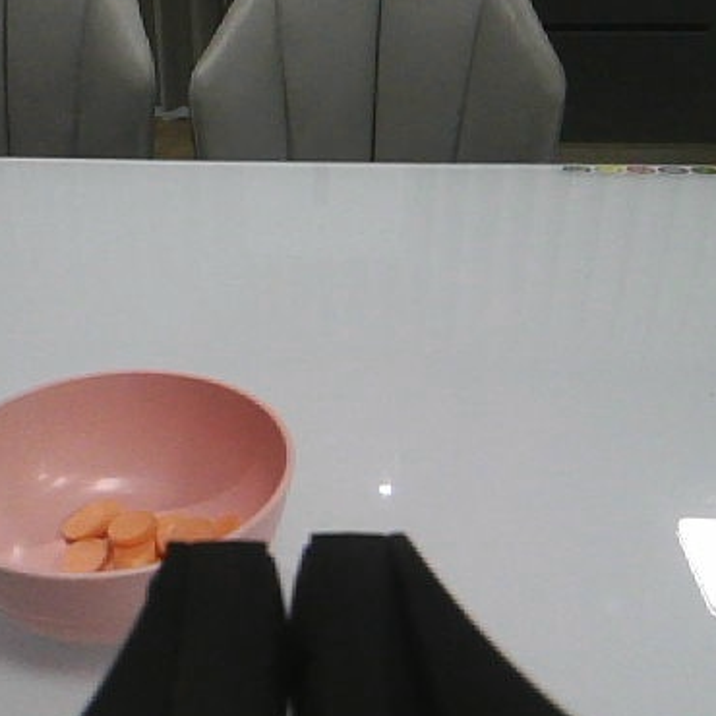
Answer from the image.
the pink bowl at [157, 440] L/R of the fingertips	left
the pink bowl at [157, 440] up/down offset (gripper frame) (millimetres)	115 down
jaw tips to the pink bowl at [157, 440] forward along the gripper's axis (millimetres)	283
